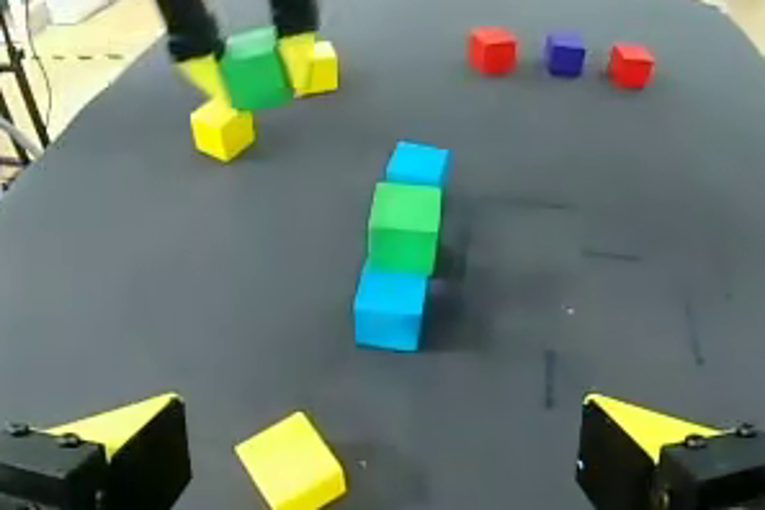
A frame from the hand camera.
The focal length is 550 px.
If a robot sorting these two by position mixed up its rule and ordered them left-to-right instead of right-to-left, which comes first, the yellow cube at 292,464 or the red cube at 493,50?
the yellow cube

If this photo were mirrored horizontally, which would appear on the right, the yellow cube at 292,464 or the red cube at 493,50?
the yellow cube

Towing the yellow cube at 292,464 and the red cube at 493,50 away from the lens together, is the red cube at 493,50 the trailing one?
no

